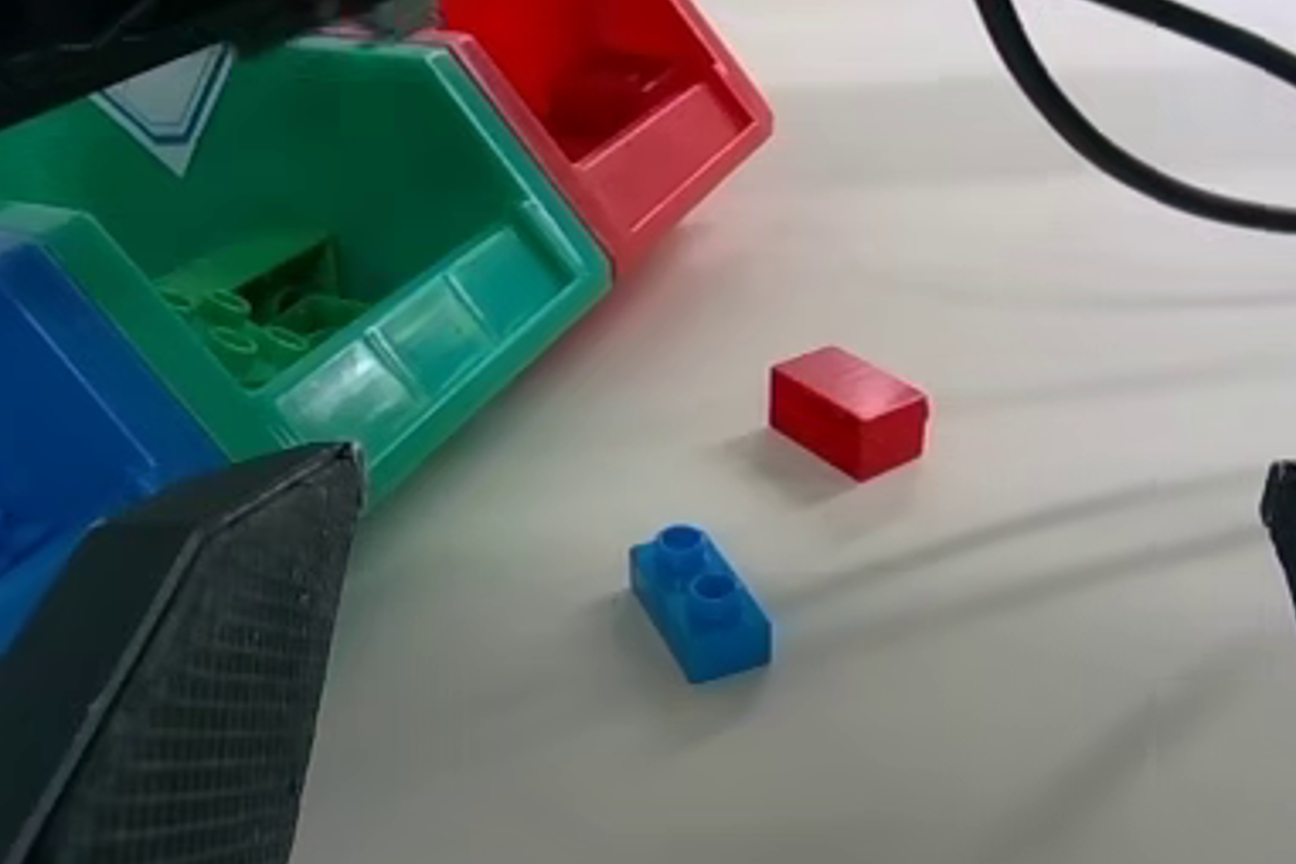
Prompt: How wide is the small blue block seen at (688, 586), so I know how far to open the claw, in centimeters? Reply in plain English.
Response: Edge to edge, the small blue block seen at (688, 586) spans 1.7 cm.

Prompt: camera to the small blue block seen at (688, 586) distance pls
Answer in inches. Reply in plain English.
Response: The z-distance from the camera to the small blue block seen at (688, 586) is 9.4 in.

